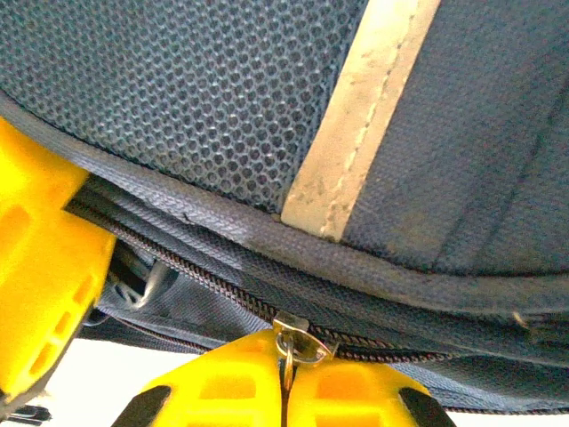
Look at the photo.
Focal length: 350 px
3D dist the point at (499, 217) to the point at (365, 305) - 3 cm
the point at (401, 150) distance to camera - 7 cm
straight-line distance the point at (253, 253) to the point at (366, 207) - 3 cm
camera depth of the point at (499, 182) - 7 cm
